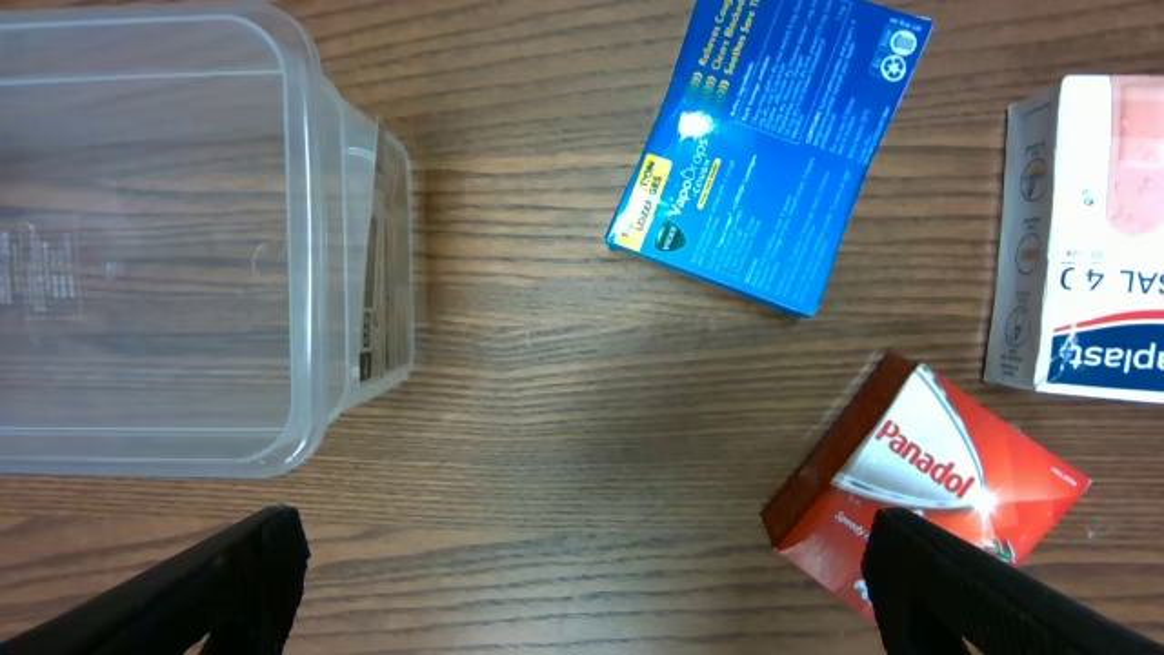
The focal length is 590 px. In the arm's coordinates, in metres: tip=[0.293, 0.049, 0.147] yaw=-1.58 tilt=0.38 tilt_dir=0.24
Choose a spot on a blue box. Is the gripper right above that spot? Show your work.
Blue box: at (793, 70)
Where the gripper would land: (615, 385)
Gap right in the image ~ 0.064 m
Gap up in the image ~ 0.120 m
Image right, in the arm's axes = (cos(yaw), sin(yaw)) = (cos(-1.58), sin(-1.58)) = (-0.009, -1.000)
Image up, in the arm's axes = (-sin(yaw), cos(yaw)) = (1.000, -0.009)
Move = gap right * image right + gap up * image up = 0.064 * (-0.009, -1.000) + 0.120 * (1.000, -0.009) = (0.119, -0.065) m
Goal = tip + move = (0.293, 0.049) + (0.119, -0.065) = (0.412, -0.016) m
Distance to move = sqrt(0.119**2 + (-0.065)**2) = 0.136 m
Lined up (within 0.02 m)? 0.136 >= 0.02, so no
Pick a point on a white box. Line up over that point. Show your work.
White box: at (1077, 328)
Where the gripper would land: (615, 385)
Gap right in the image ~ 0.156 m
Gap up in the image ~ 0.028 m
Image right, in the arm's axes = (cos(yaw), sin(yaw)) = (cos(-1.58), sin(-1.58)) = (-0.009, -1.000)
Image up, in the arm's axes = (-sin(yaw), cos(yaw)) = (1.000, -0.009)
Move = gap right * image right + gap up * image up = 0.156 * (-0.009, -1.000) + 0.028 * (1.000, -0.009) = (0.027, -0.156) m
Goal = tip + move = (0.293, 0.049) + (0.027, -0.156) = (0.320, -0.107) m
Distance to move = sqrt(0.027**2 + (-0.156)**2) = 0.158 m
Lined up already (within 0.02 m)? 0.158 >= 0.02, so no
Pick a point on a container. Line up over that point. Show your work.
Container: at (208, 224)
Where the gripper would land: (615, 385)
Gap right in the image ~ -0.190 m
Gap up in the image ~ 0.071 m
Image right, in the arm's axes = (cos(yaw), sin(yaw)) = (cos(-1.58), sin(-1.58)) = (-0.009, -1.000)
Image up, in the arm's axes = (-sin(yaw), cos(yaw)) = (1.000, -0.009)
Move = gap right * image right + gap up * image up = -0.190 * (-0.009, -1.000) + 0.071 * (1.000, -0.009) = (0.073, 0.189) m
Goal = tip + move = (0.293, 0.049) + (0.073, 0.189) = (0.366, 0.238) m
Distance to move = sqrt(0.073**2 + 0.189**2) = 0.203 m
Lined up already (within 0.02 m)? 0.203 >= 0.02, so no
